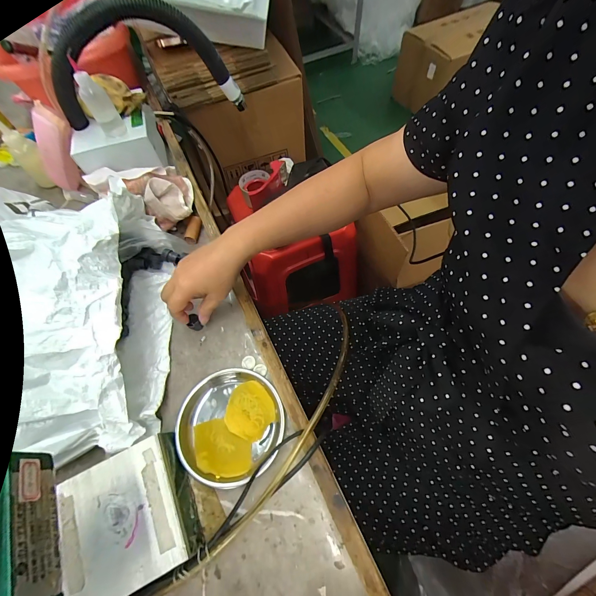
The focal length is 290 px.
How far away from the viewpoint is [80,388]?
0.326m

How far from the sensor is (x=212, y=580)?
11.80 inches

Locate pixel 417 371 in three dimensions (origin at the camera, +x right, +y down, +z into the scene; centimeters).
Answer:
(13.1, 8.0, 31.5)

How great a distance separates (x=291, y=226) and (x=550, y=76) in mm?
254

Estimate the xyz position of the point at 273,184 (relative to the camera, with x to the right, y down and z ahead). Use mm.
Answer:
(-66, -308, 778)

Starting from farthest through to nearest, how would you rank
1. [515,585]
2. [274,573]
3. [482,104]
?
[515,585]
[274,573]
[482,104]

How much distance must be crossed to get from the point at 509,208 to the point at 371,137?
1893 millimetres

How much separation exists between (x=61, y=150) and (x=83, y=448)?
50.6cm

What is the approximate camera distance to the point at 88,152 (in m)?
0.490

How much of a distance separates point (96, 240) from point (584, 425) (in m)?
0.440

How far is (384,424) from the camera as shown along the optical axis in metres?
0.414

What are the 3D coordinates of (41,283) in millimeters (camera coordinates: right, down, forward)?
(-283, -15, 316)

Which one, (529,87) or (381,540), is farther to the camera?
(381,540)

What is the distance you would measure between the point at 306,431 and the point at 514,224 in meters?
0.280

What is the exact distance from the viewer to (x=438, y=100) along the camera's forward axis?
0.850ft

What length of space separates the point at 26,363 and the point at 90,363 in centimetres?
7.5

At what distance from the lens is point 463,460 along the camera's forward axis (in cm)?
27.9

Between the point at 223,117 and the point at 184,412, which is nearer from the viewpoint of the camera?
the point at 184,412

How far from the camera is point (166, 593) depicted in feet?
0.959

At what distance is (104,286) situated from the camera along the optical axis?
33.6 cm

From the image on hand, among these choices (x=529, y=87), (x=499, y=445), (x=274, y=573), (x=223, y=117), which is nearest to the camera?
(x=529, y=87)

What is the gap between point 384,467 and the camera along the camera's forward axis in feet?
1.335

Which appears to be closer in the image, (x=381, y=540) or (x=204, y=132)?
(x=381, y=540)
